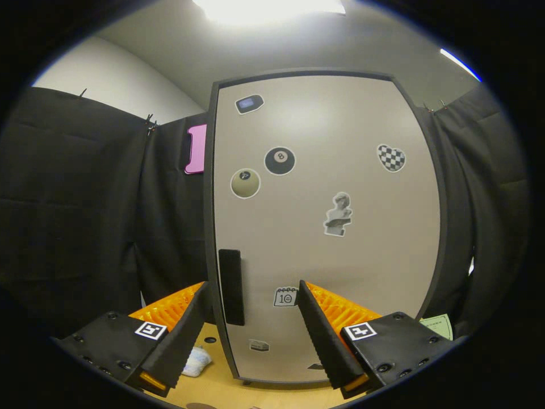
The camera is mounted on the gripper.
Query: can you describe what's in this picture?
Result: a two-fingered gripper with orange pads faces a beige door panel with a dark frame and several stickers on it.
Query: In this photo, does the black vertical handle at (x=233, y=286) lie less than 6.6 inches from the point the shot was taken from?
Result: No
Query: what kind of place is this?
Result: it looks like an indoor workspace closed off with black curtains.
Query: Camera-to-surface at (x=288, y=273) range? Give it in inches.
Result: 9.2 inches
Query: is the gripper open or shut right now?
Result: the gripper is open.
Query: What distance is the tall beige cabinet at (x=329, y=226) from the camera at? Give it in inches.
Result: 9.0 inches
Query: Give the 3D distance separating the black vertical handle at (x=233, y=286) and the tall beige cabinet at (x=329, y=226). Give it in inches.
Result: 6.5 inches
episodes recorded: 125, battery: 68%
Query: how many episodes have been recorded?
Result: 125 episodes
